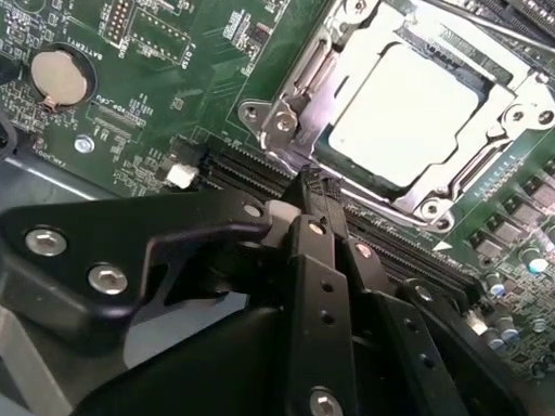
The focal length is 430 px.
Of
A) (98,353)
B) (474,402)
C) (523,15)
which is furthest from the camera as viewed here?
(523,15)

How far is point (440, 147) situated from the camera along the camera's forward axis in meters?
0.159

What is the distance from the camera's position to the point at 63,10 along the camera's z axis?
14.9cm

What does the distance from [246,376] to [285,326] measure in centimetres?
1.3

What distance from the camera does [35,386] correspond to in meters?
0.065

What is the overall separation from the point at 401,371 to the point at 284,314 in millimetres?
24

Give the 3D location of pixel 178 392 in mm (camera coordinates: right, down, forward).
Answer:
(-14, 27, 61)

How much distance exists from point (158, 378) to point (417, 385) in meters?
0.044

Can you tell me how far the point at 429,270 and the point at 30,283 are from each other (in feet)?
0.555

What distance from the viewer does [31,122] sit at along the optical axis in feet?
0.563

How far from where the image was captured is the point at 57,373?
6.3 centimetres

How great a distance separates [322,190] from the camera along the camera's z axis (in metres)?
0.148

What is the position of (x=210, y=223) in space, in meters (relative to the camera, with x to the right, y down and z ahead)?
(-0.015, 0.004, 0.097)

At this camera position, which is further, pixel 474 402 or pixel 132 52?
pixel 132 52

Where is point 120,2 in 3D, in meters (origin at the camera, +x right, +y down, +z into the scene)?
(-0.053, -0.069, 0.147)

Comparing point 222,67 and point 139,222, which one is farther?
point 222,67

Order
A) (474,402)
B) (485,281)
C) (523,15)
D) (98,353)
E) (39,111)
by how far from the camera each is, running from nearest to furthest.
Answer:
(98,353)
(474,402)
(523,15)
(39,111)
(485,281)

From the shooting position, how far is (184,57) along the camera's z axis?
0.155 meters

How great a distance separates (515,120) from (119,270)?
0.143 metres

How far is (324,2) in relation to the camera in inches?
5.61

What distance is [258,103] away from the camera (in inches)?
6.31

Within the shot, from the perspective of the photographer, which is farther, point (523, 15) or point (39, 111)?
point (39, 111)

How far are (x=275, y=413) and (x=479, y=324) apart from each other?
15.9 centimetres
